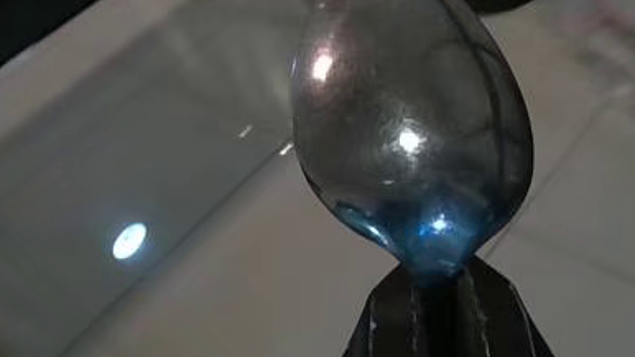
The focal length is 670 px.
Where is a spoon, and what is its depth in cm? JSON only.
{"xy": [413, 130], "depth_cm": 10.4}
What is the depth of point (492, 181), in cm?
10.1
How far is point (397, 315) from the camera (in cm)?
9.1
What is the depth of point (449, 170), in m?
0.101
